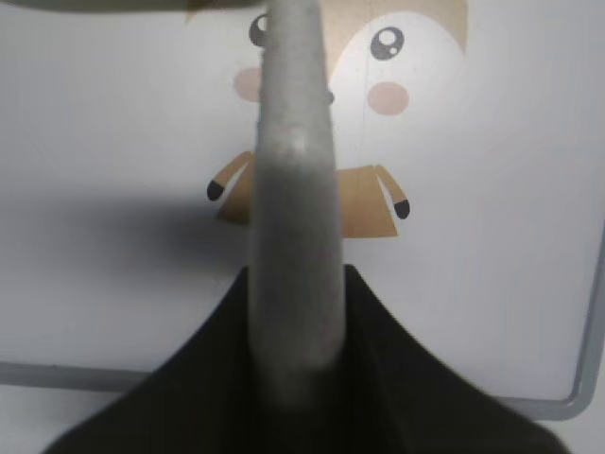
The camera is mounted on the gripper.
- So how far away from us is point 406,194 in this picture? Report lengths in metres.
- Somewhere near 0.15 m.
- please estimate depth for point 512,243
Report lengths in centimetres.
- Depth: 16 cm.
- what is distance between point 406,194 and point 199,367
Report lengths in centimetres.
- My estimate is 10 cm.
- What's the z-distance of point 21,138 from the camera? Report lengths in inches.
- 6 in or so.
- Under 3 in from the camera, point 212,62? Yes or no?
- no
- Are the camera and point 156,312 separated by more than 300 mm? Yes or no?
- no
